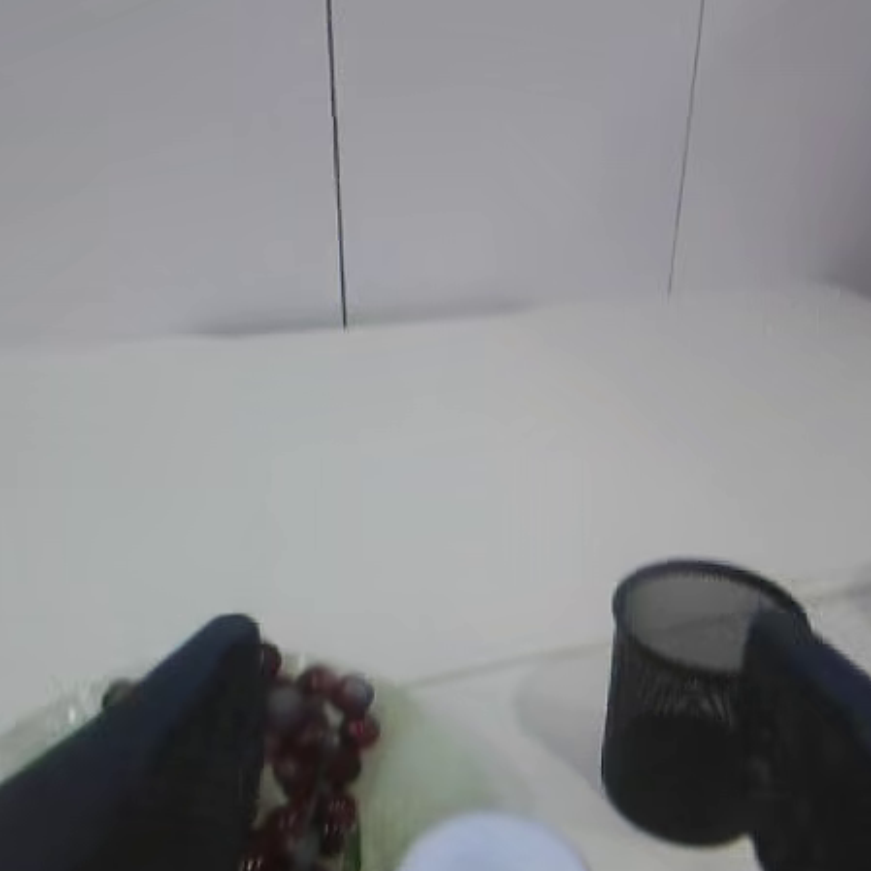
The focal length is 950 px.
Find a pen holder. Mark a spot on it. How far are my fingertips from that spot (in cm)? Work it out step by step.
Where the fingertips would meet: pixel (498, 677), depth ≈ 12.0 cm
Pen holder: pixel (685, 701), depth ≈ 39.8 cm
Ahead = object depth - fingertip depth = 39.8 - 12.0 = 27.8 cm
Right of the fingertips ≈ 8.3 cm
Down from the fingertips ≈ 8.3 cm
Straight-line distance = √(ahead² + right² + down²) = √(27.8² + 8.3² + 8.3²) = 30.2 cm
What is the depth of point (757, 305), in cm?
105.2
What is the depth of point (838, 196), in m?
1.074
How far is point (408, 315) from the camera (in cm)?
99.5
